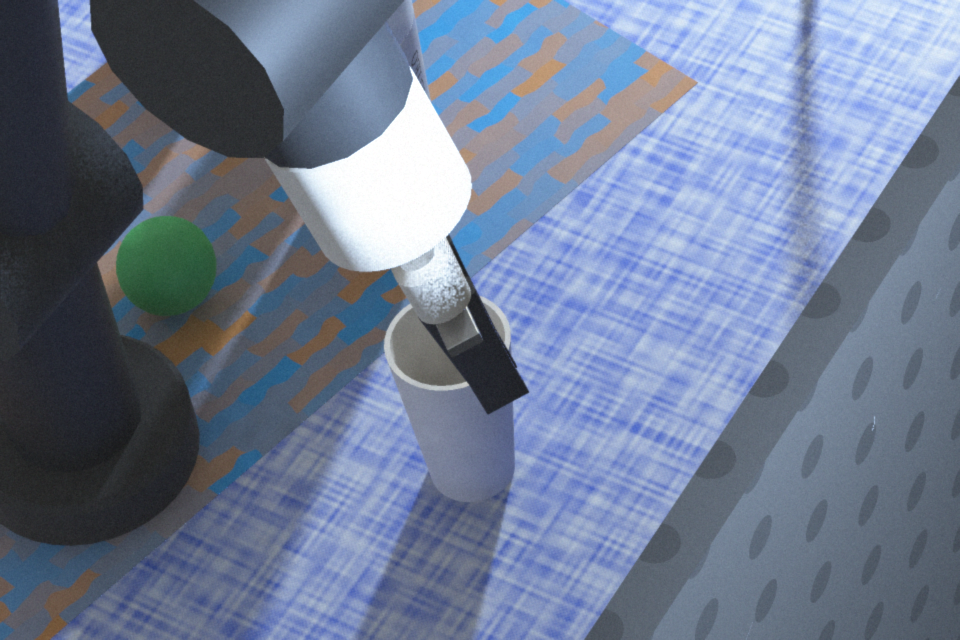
How far would I have to move to get from the cup near column 452, row 413 to the ball near column 166, row 266 in a straight line? Measure in m. Tell me briefly.
approx 0.23 m
How far does the ball near column 166, row 266 lie from the point of view of this shot? Measure in m. Answer in a sentence.
The ball near column 166, row 266 sits about 1.85 m away.
If I'm looking through this camera, how far away is the spot at pixel column 238, row 443? Measure in m. Tell me briefly.
About 1.83 m from the camera.
Depth estimate for the cup near column 452, row 413, please. Measure in m. Tell me briefly.
Somewhere near 1.71 m.
